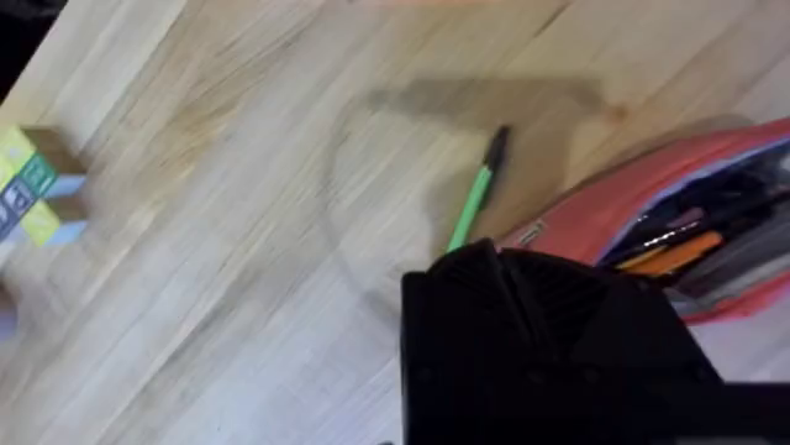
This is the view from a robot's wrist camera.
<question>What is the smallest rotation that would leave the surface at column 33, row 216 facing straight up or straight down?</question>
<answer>approx. 3°</answer>
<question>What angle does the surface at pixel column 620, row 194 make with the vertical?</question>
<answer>approx. 13°</answer>
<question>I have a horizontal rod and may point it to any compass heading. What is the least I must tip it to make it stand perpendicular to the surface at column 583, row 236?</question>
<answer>approx. 31°</answer>
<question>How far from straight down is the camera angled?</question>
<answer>approx. 12°</answer>
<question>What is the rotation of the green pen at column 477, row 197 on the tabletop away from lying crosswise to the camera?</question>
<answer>approx. 69°</answer>
